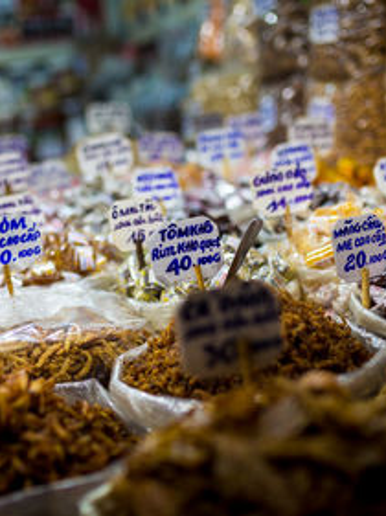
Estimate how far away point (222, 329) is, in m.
1.25
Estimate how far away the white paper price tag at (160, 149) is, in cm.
386.6
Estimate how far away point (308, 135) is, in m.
3.47
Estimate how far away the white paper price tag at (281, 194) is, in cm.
237.9
